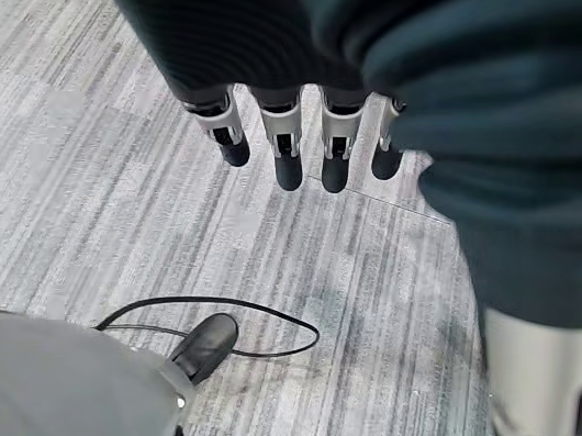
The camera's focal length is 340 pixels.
- closer one (the spot at pixel <18, 400>, the spot at pixel <235, 170>): spot at pixel <18, 400>
- closer one (the spot at pixel <471, 272>, the spot at pixel <248, 295>): spot at pixel <471, 272>
- closer one (the spot at pixel <362, 309>, the spot at pixel <60, 411>): spot at pixel <60, 411>
- the spot at pixel <460, 331> depth estimate (inches): 22.3
- the spot at pixel <248, 295> to the spot at pixel <18, 400> dist (inches): 14.9
- the spot at pixel <235, 170>–the spot at pixel <60, 411> distance (inches): 18.5
